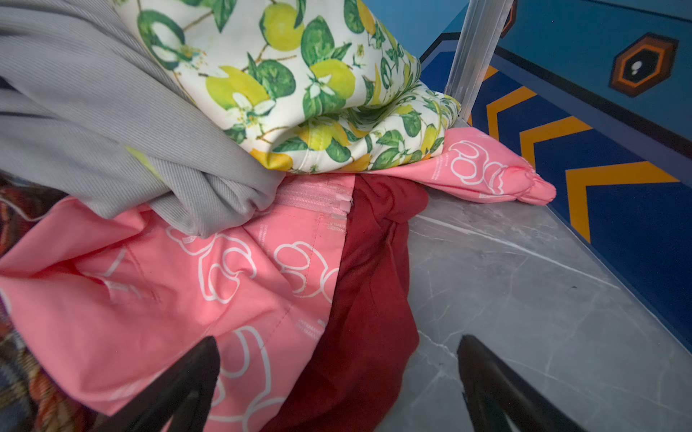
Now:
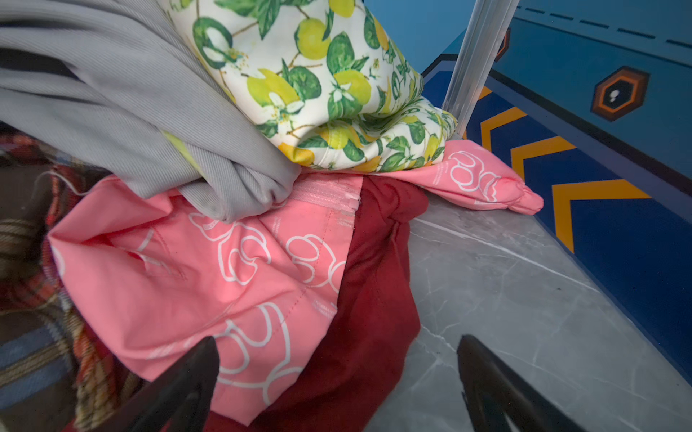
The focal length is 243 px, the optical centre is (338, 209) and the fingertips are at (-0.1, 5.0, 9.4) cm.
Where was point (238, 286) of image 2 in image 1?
[219, 305]
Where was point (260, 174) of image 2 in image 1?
[235, 183]
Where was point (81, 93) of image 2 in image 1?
[25, 107]
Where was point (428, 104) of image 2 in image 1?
[426, 90]
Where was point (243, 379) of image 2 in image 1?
[221, 413]
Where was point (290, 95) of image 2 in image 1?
[258, 95]
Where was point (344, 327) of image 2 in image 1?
[336, 341]
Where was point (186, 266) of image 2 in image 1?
[162, 286]
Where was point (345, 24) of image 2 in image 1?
[321, 7]
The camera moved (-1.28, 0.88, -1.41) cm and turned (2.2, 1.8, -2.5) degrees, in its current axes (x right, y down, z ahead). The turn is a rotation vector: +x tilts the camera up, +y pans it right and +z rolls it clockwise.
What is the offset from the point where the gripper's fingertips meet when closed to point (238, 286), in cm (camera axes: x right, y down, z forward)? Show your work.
Same point in image 1: (219, 305)
Lens distortion: small
Without the rotation = (219, 305) rotated by (-2.2, -1.8, 2.5) degrees = (203, 312)
Disparity in x = 203 - 238 = -35 px
Pixels from centre = 203 - 338 = -135 px
Depth = (focal length * move right - pixels from centre * move ahead) / disparity = (243 * (-1.28) - (-135) * (-1.41)) / (-35) = (-311.04 - 190.35) / (-35) = -501.39 / (-35) = 14.3 cm
Right of the camera ≈ -5.9 cm
Down from the camera ≈ 4.2 cm
From the fingertips = (right, down, depth) - fingertips = (-5.9, 4.2, 14.3) - (-0.1, 5.0, 9.4) = (-5.8, -0.8, 4.9) cm
Is that point where the fingertips would close? no
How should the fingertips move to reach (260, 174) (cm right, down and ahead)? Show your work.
Same point in image 1: (235, 183)
Lens distortion: small
Without the rotation = (235, 183) rotated by (-2.2, -1.8, 2.5) degrees = (227, 187)
Disparity in x = 227 - 260 = -33 px
Pixels from centre = 227 - 338 = -111 px
Depth = (focal length * move right - pixels from centre * move ahead) / disparity = (243 * (-1.28) - (-111) * (-1.41)) / (-33) = (-311.04 - 156.51) / (-33) = -467.55 / (-33) = 14.2 cm
Right of the camera ≈ -4.5 cm
Down from the camera ≈ -1.9 cm
From the fingertips = (right, down, depth) - fingertips = (-4.5, -1.9, 14.2) - (-0.1, 5.0, 9.4) = (-4.4, -6.9, 4.8) cm
Is that point where the fingertips would close? no
